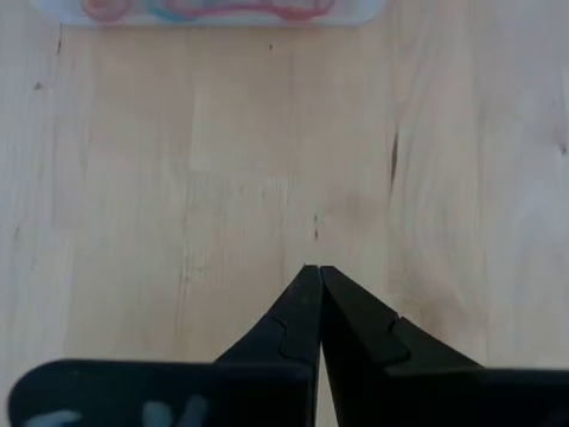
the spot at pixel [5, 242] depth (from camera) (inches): 6.3
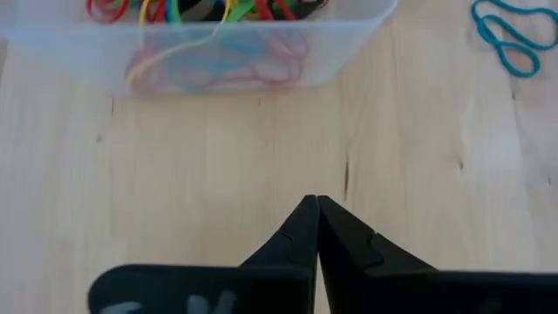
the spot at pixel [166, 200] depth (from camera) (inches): 7.3
